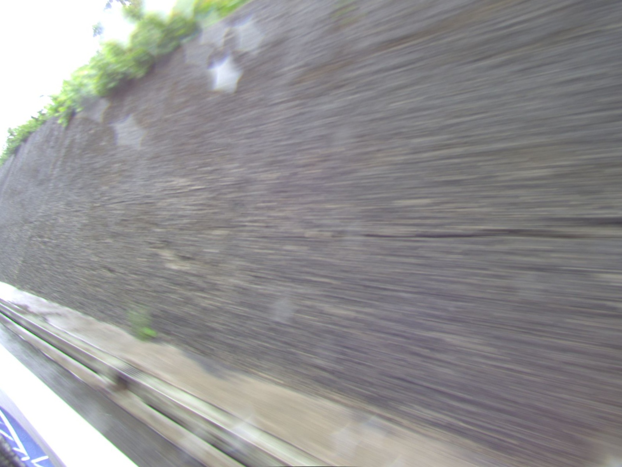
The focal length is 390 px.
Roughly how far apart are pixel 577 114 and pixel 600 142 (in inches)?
8.4

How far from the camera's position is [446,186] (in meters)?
2.86

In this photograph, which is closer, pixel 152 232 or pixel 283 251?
pixel 283 251

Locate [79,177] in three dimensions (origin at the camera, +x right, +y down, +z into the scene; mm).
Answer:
(-5626, -1328, 9485)

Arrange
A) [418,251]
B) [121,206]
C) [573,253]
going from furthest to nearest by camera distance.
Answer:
[121,206] → [418,251] → [573,253]

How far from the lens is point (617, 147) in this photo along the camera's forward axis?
223 centimetres

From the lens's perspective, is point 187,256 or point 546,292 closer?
point 546,292

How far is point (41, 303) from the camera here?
8.32 m

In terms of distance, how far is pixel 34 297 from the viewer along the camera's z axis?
9194mm

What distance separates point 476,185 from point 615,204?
0.80 metres

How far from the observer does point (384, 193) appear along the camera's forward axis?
10.5 ft

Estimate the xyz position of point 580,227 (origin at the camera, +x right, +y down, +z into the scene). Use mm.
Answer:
(1579, -33, 2253)

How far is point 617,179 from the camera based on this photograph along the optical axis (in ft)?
7.12

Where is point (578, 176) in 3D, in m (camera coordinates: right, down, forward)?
(1.63, -0.34, 2.35)

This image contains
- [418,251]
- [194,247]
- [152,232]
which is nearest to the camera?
[418,251]

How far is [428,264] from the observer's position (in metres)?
2.81

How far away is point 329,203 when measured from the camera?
3.58 metres

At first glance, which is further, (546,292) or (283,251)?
(283,251)

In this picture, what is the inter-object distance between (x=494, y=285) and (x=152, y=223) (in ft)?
16.6

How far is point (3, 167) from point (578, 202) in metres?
29.0

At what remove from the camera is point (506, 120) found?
2654 mm

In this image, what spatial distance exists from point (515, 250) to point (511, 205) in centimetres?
30

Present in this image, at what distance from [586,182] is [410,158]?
3.97ft
